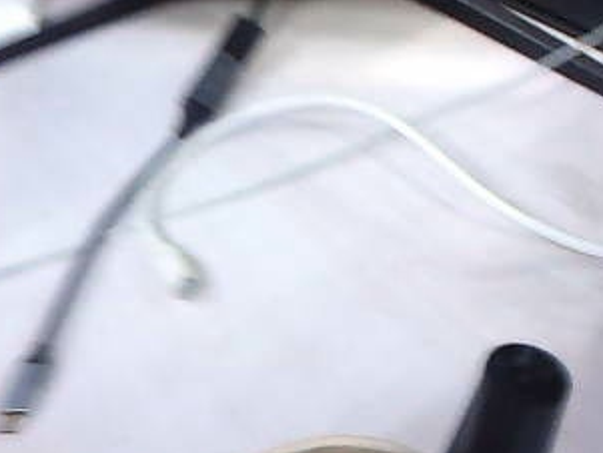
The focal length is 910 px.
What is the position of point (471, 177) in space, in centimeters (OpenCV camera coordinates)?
(7.8, -2.2, 41.5)

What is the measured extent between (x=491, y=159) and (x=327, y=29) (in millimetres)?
159

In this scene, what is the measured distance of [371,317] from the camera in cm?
36.5

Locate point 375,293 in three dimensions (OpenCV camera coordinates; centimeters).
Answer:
(3.0, 2.7, 37.4)

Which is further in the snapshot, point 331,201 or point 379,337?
point 331,201

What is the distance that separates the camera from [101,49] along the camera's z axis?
556mm

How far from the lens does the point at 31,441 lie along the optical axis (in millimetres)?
350

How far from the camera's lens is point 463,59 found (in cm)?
48.8

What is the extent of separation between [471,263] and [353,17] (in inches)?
8.63

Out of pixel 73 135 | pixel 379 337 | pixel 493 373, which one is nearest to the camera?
pixel 493 373

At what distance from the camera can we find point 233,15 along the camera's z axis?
56.1 cm

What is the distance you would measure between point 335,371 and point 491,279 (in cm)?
7.4

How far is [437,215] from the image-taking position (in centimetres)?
40.2

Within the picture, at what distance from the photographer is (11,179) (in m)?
0.470

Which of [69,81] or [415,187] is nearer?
[415,187]

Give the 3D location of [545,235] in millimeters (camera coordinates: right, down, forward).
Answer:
(103, 4, 379)

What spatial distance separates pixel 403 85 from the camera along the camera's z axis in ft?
1.573

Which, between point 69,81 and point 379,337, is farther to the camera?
point 69,81

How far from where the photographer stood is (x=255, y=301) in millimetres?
382

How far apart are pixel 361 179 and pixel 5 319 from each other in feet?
0.541

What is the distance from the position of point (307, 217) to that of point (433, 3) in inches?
7.52

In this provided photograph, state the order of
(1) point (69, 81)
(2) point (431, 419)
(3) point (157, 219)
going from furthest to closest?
(1) point (69, 81) > (3) point (157, 219) > (2) point (431, 419)
